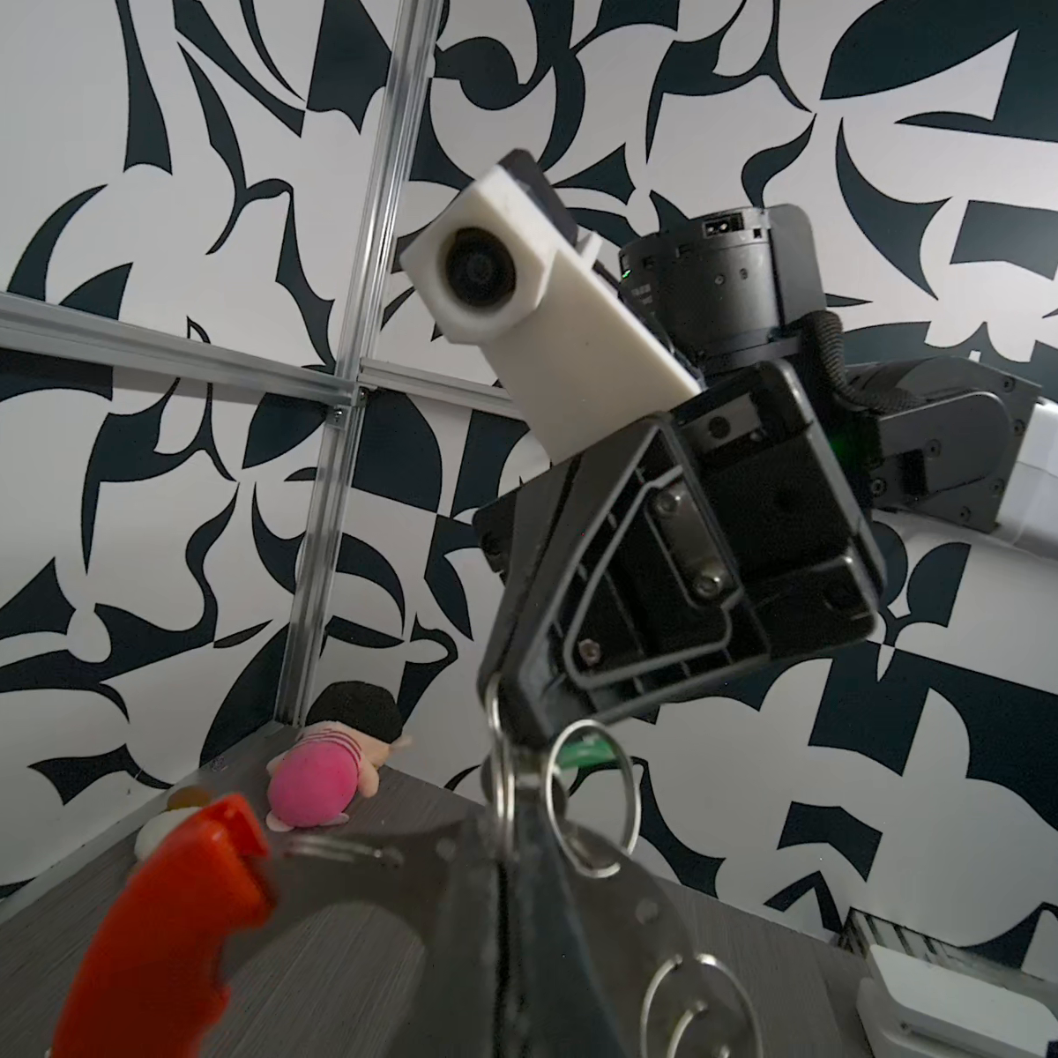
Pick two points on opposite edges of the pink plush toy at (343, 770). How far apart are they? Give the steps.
True size: about 9.7 cm
Edges: (299, 737), (373, 794)
Apparent size = sqrt((373 - 299)^2 + (794 - 737)^2) = 93 px
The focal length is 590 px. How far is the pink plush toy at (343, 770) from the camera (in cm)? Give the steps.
Depth = focal length * true size / apparent size = 590 * 9.7 / 93 = 61.5 cm
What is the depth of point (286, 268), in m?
0.63
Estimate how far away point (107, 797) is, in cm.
55.9
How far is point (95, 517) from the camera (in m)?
0.49
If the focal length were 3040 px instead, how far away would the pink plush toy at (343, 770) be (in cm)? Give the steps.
Depth = focal length * true size / apparent size = 3040 * 9.7 / 93 = 317.1 cm
